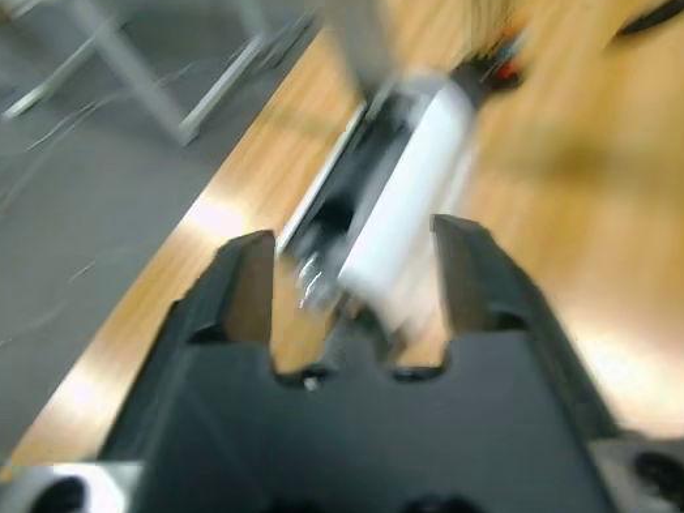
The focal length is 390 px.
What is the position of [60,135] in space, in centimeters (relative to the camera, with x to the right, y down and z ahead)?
(-157.8, -68.1, 222.4)

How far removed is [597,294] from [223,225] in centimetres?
50.0

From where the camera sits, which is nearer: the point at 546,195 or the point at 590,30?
the point at 546,195

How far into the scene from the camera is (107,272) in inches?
65.35

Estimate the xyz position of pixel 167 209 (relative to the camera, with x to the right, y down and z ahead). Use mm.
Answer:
(-769, -207, 1741)

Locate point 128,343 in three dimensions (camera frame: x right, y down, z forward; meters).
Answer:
(-0.292, 0.120, 0.540)

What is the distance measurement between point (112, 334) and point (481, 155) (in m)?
0.573

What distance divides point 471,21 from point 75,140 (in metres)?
2.265

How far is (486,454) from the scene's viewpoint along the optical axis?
0.045 metres

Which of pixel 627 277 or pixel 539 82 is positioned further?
pixel 539 82

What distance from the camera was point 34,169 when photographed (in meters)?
2.140

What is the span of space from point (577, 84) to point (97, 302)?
1.751 metres

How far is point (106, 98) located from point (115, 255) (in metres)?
1.144

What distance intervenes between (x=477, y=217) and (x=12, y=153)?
2.776m

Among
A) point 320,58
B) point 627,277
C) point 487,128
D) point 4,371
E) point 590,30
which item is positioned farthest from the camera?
point 4,371

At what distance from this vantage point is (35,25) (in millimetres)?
2863

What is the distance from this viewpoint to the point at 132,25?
102.00 inches

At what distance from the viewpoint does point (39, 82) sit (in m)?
2.484

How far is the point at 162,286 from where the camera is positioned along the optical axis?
0.571 metres

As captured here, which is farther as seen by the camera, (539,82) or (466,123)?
(539,82)

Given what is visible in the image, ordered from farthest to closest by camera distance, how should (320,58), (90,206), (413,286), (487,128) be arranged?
1. (90,206)
2. (320,58)
3. (487,128)
4. (413,286)

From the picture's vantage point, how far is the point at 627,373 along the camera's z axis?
0.368 m

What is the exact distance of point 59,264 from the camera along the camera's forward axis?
5.755 ft
